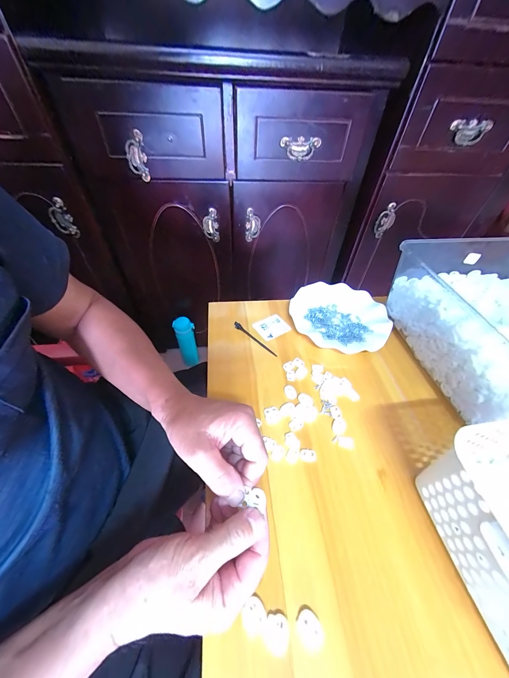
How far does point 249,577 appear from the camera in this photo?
0.649 ft

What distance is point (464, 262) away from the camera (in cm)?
46.3

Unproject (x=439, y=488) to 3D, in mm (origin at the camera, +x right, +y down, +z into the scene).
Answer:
(189, 152, 253)

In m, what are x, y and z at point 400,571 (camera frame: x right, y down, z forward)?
(0.147, 0.234, 0.249)

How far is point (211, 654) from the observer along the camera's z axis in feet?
0.679

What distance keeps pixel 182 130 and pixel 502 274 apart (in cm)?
69.8

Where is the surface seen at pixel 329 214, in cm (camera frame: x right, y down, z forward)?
(20.2, -33.6, 67.0)

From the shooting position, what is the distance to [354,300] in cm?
50.9

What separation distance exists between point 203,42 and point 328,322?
53.5 centimetres

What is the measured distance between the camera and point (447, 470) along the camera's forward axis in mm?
242

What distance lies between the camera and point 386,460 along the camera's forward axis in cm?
31.9

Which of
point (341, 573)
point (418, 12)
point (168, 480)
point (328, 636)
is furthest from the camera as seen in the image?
point (418, 12)

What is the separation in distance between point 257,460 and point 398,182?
69.7 cm

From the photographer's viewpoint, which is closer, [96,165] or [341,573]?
[341,573]

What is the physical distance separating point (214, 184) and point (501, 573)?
29.61 inches

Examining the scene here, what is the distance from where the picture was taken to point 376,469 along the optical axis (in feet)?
1.026

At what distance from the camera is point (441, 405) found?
1.231 ft

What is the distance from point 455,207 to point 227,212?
626 millimetres

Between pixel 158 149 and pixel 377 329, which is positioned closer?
pixel 377 329

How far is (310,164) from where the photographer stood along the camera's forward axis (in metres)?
0.581

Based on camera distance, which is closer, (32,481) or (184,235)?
(32,481)

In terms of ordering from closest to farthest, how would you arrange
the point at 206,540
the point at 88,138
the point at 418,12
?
the point at 206,540
the point at 418,12
the point at 88,138

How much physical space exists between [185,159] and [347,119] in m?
0.355
